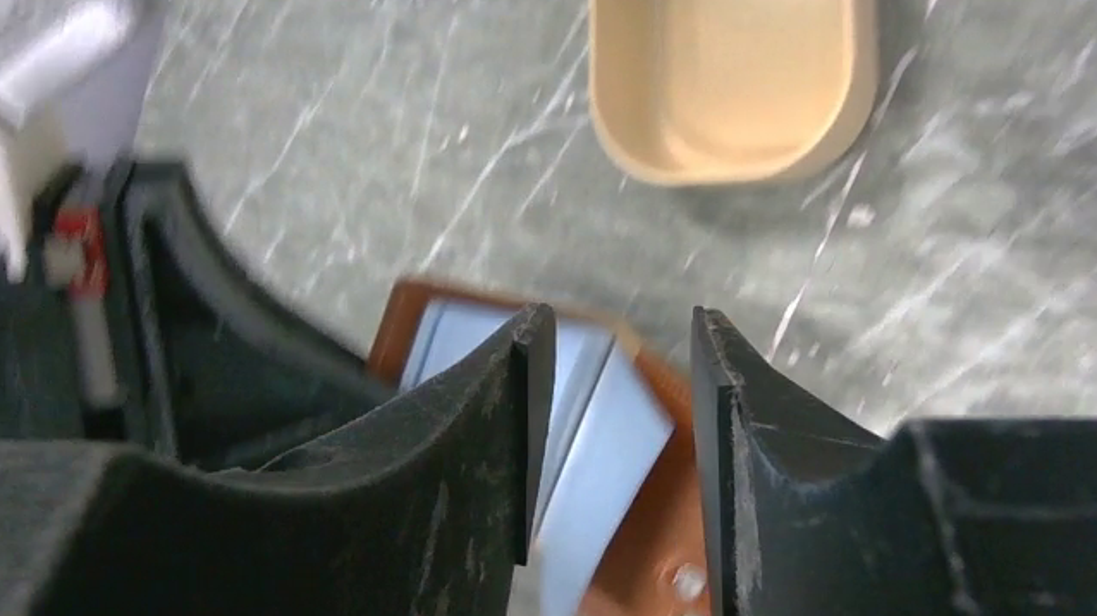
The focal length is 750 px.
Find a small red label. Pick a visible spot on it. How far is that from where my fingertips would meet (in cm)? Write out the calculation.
Where the fingertips would meet: pixel (620, 326), depth: about 14.9 cm
Small red label: pixel (76, 222), depth: about 17.1 cm
Forward = object depth - fingertip depth = 17.1 - 14.9 = 2.2 cm
Right of the fingertips: about -12.7 cm
Down from the fingertips: about -2.1 cm
Distance = sqrt(forward^2 + right^2 + down^2) = sqrt(2.2^2 + (-12.7)^2 + (-2.1)^2) = 13.1 cm
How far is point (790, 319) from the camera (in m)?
0.29
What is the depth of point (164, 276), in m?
0.19
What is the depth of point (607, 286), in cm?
33.4
